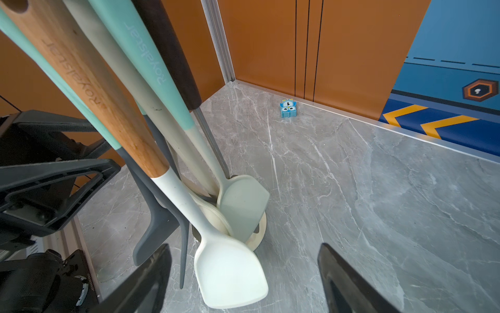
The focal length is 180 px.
In this picture, how far from the camera is the spatula located at x=228, y=269?

About 0.235 m.

The spatula located at x=228, y=269: lateral and vertical shift needed to align the TCP?

The offset is 0.023 m left and 0.147 m down.

